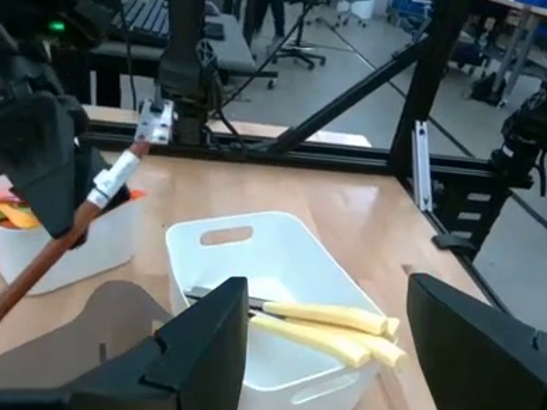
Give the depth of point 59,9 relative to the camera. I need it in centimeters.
33 centimeters
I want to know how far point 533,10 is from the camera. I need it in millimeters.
4103 millimeters
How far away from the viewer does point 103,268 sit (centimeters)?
47 centimeters
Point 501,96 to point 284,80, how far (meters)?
2.37 meters
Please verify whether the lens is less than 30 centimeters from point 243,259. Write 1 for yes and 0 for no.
0
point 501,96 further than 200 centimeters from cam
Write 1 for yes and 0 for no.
1
